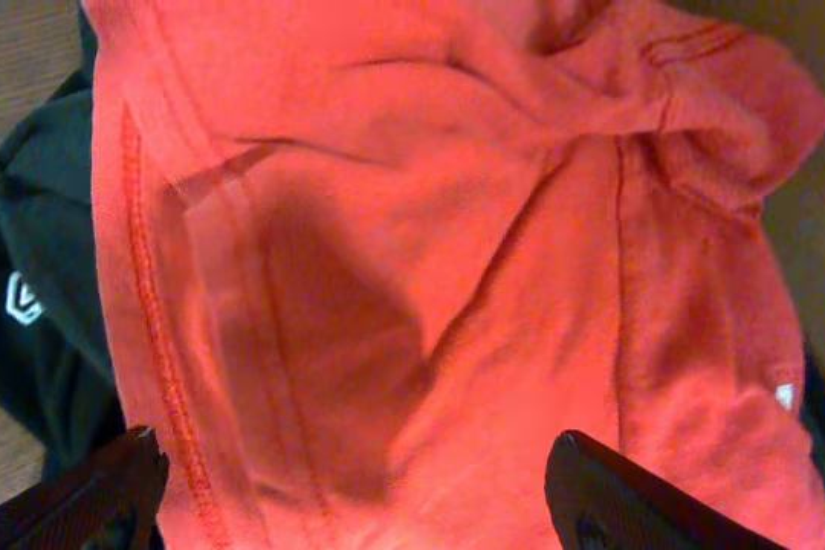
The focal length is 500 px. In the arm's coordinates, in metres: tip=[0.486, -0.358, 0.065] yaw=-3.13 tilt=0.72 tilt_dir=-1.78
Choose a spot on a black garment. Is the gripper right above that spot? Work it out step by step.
Black garment: at (23, 306)
Going straight down, the gripper lands at: (331, 444)
Offset right in the picture ≈ -0.083 m
Offset up in the picture ≈ 0.035 m
Picture right, in the arm's axes = (cos(yaw), sin(yaw)) = (cos(-3.13), sin(-3.13)) = (-1.000, -0.012)
Picture up, in the arm's axes = (-sin(yaw), cos(yaw)) = (0.012, -1.000)
Move = offset right × picture right + offset up × picture up = -0.083 × (-1.000, -0.012) + 0.035 × (0.012, -1.000) = (0.083, -0.034) m
Target = tip + move = (0.486, -0.358) + (0.083, -0.034) = (0.569, -0.392) m
Length of the move = √(0.083² + (-0.034)²) = 0.090 m
Lined up (within 0.02 m)? 0.090 ≥ 0.02, so no
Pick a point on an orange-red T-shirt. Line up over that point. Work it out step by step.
Orange-red T-shirt: at (451, 229)
Going straight down, the gripper lands at: (331, 444)
Offset right in the picture ≈ 0.033 m
Offset up in the picture ≈ 0.058 m
Picture right, in the arm's axes = (cos(yaw), sin(yaw)) = (cos(-3.13), sin(-3.13)) = (-1.000, -0.012)
Picture up, in the arm's axes = (-sin(yaw), cos(yaw)) = (0.012, -1.000)
Move = offset right × picture right + offset up × picture up = 0.033 × (-1.000, -0.012) + 0.058 × (0.012, -1.000) = (-0.032, -0.058) m
Target = tip + move = (0.486, -0.358) + (-0.032, -0.058) = (0.454, -0.416) m
Length of the move = √((-0.032)² + (-0.058)²) = 0.066 m
Lined up before the move (within 0.02 m)? 0.066 ≥ 0.02, so no
